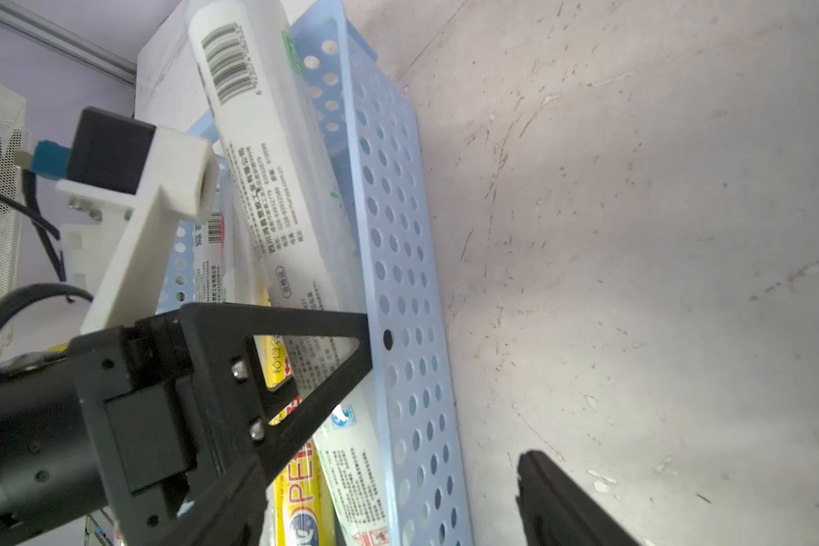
To be level with the white roll at (281, 202), the gripper must still advance 8 cm.
The gripper is lined up with the white roll at (281, 202) once it moves 5 cm to the left and 5 cm up.
